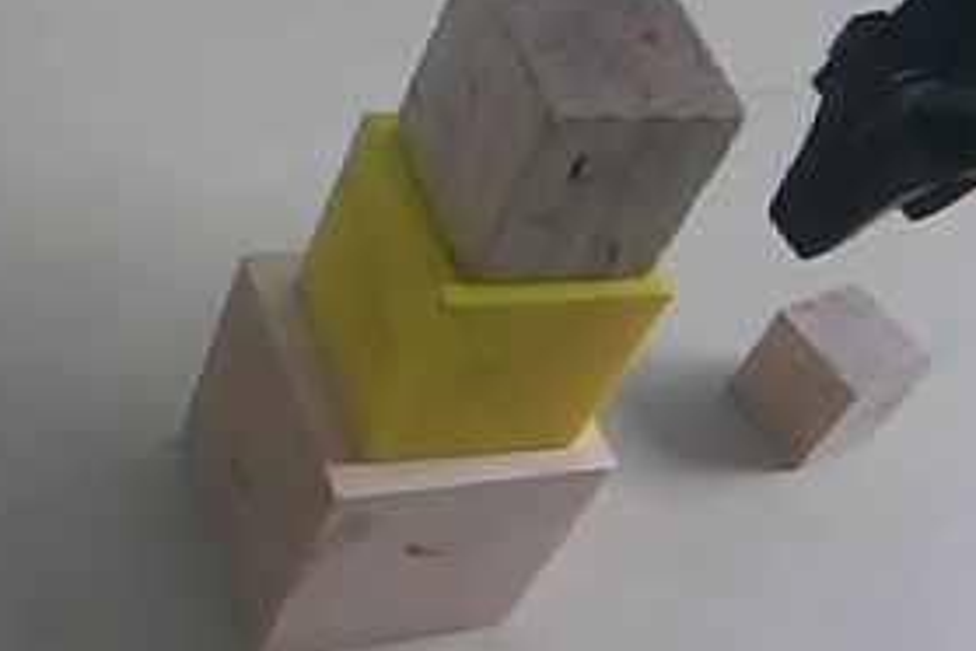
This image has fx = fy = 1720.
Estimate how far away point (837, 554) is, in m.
0.552
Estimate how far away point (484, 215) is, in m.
0.366
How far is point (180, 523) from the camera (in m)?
0.488
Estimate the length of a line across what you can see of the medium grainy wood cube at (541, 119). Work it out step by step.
Real span ≈ 7.6 cm
Endpoints: (400, 119), (739, 119)
Span in the image = 739 - 400 = 339 px
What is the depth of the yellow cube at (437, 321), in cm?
42.3
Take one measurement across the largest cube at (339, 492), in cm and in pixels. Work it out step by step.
Real span ≈ 10.6 cm
Endpoints: (192, 407), (518, 597)
Span in the image = sqrt((518 - 192)^2 + (597 - 407)^2) = 377 px
